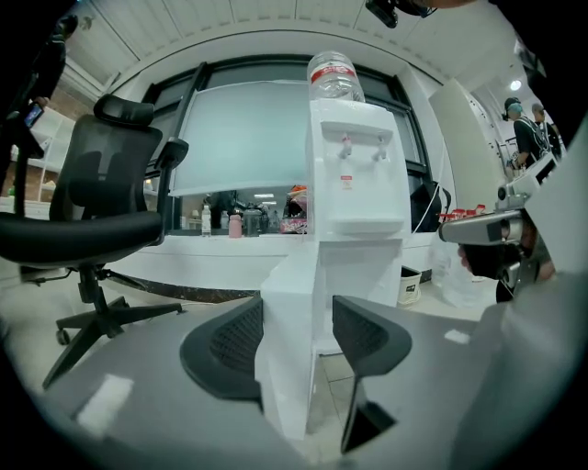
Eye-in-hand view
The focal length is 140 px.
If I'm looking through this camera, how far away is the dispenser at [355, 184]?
about 0.373 m
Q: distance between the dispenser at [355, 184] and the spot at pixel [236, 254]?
about 0.637 m
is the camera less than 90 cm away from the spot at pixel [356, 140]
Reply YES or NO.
YES
